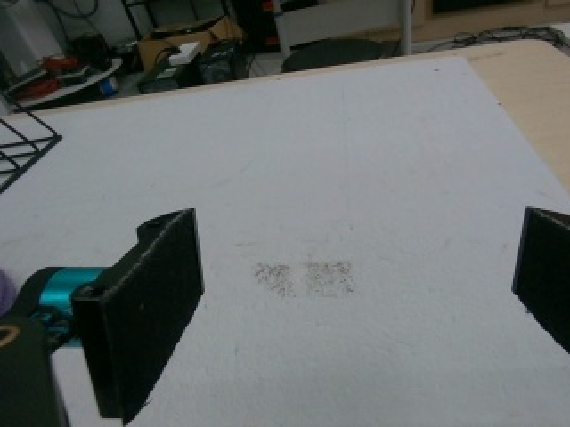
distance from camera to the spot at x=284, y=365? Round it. Roughly 16 cm from the viewpoint.
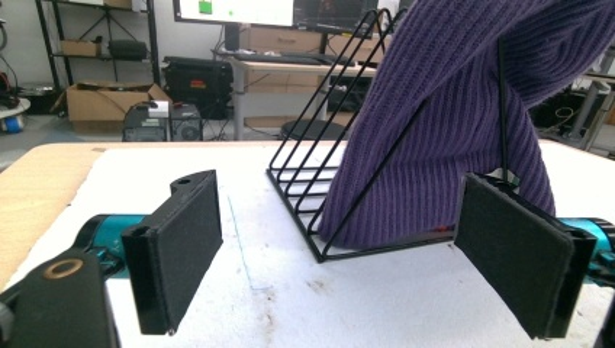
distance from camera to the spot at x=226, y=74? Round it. Roughly 267 cm from the viewpoint.
